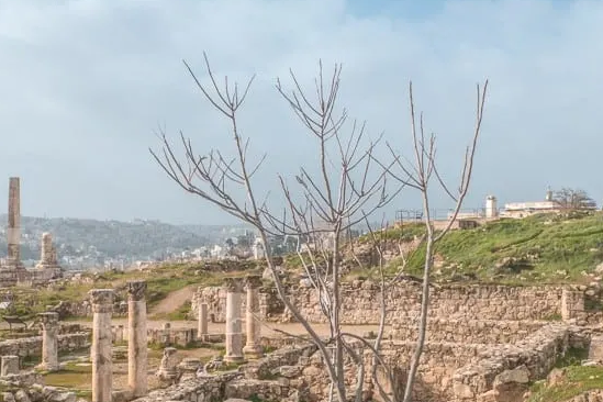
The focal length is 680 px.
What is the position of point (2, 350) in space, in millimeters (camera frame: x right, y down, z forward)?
(-10842, 5441, 24301)

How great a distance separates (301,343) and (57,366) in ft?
27.7

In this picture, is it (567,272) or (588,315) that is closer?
(588,315)

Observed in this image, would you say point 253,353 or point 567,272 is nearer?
point 253,353

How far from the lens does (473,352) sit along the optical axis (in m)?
17.7

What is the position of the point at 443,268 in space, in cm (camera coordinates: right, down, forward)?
(773, 371, 3752)

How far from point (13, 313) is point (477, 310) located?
22.9m

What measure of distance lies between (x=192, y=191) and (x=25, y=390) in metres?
9.40

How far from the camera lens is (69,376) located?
2180 cm

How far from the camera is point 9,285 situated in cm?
4730

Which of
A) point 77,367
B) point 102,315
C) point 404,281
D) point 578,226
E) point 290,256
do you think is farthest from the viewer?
point 290,256

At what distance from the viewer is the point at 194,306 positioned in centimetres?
3599

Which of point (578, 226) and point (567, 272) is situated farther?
point (578, 226)

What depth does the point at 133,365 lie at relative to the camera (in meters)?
18.6

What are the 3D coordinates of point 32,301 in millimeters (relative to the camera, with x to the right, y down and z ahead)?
(-15256, 5700, 38122)

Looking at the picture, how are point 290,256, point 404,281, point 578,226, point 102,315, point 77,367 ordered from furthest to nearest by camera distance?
point 290,256 → point 578,226 → point 404,281 → point 77,367 → point 102,315

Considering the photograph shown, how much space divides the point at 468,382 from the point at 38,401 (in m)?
9.55

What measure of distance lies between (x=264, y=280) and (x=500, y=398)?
23855 millimetres

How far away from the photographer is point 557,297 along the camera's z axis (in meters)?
25.5

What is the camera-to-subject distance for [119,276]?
164 feet

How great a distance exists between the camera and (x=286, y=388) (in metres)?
16.8

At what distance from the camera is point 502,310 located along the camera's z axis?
87.2ft

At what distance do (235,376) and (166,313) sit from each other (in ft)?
69.3
